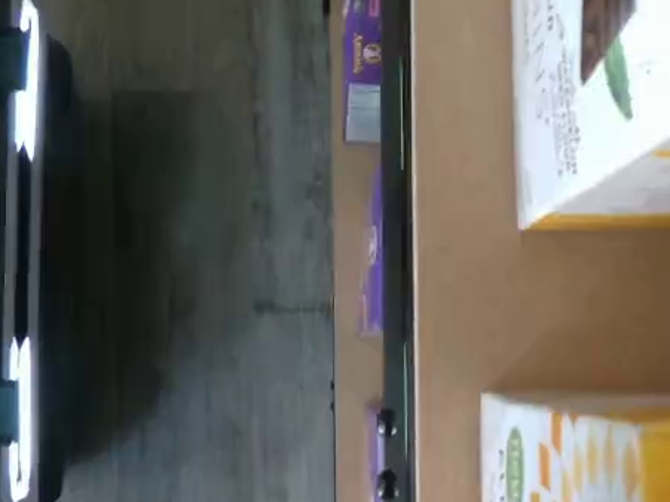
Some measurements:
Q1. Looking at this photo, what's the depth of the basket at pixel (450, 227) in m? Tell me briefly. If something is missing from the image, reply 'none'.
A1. none

Q2. Which is closer to where the photo was taken from, the tan board at pixel (462, 288) or the point at (278, 112)? Tell me briefly. If something is missing from the image, reply 'none'.
A2. That's the tan board at pixel (462, 288).

Q3. How far is the point at (83, 17) from me, looking through this camera in m? Tell me briefly.
A3. That's 1.013 m.

